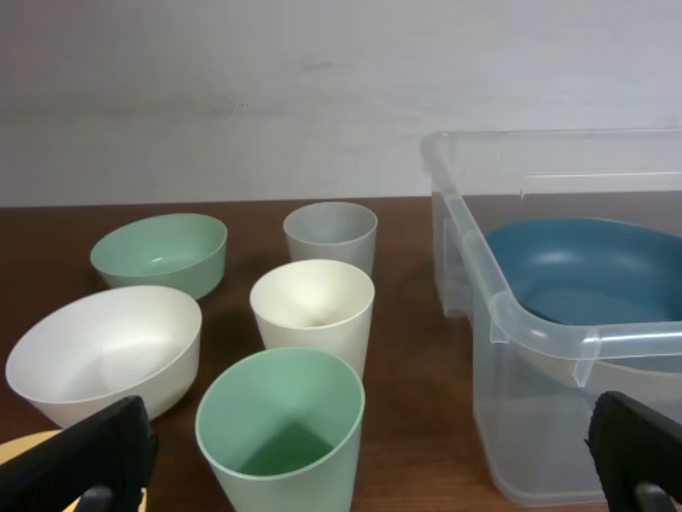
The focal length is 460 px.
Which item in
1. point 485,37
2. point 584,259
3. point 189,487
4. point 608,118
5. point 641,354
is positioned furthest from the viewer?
point 608,118

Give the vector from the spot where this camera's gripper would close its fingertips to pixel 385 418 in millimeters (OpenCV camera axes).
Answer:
(24, 76, 214)

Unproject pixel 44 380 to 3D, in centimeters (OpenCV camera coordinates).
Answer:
(-19.9, 8.4, 32.5)

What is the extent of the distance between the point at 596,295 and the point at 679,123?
1.134 feet

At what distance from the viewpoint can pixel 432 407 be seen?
31.5 cm

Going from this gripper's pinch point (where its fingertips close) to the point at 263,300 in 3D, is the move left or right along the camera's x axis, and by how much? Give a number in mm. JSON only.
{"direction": "left", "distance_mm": 57}

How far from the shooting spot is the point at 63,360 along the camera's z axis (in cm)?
34.4

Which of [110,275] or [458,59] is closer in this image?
[110,275]

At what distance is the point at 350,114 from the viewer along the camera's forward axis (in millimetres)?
571

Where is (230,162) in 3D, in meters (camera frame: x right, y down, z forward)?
(-0.141, -0.121, 0.611)

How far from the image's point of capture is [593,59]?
52.3 cm

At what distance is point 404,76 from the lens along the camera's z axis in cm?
54.5

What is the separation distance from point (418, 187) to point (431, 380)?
13.27 inches

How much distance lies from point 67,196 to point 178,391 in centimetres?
45.2

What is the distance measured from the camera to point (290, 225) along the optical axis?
1.263 ft

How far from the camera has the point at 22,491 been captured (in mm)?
65

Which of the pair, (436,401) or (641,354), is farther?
(436,401)

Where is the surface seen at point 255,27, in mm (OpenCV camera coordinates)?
(-96, -258, 528)

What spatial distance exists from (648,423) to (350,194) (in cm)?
56.4

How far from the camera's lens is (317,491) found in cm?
19.7

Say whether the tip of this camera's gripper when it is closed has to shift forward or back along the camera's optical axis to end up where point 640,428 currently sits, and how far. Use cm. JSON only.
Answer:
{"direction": "back", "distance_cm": 2.0}

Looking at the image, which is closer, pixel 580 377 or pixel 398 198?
pixel 580 377

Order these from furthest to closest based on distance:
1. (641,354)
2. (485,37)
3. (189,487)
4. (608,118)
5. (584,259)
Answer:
(608,118) > (485,37) > (584,259) > (189,487) > (641,354)

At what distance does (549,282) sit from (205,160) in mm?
443

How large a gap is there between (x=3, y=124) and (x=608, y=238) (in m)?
0.705

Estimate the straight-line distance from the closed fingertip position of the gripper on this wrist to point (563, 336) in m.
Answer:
0.105

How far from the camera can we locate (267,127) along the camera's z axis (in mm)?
585
